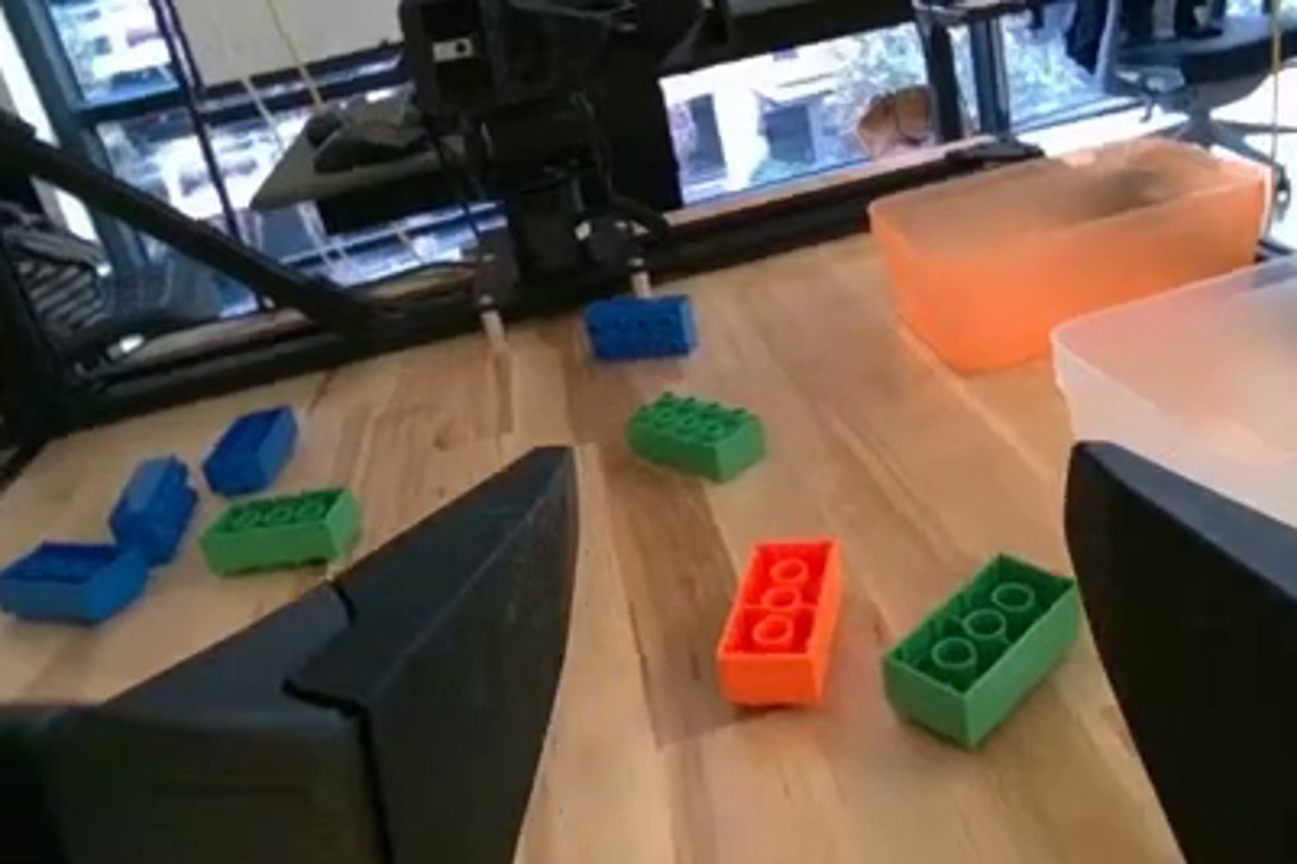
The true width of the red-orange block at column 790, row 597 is 4 centimeters.
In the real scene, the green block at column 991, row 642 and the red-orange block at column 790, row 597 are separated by 7 centimeters, point to point.
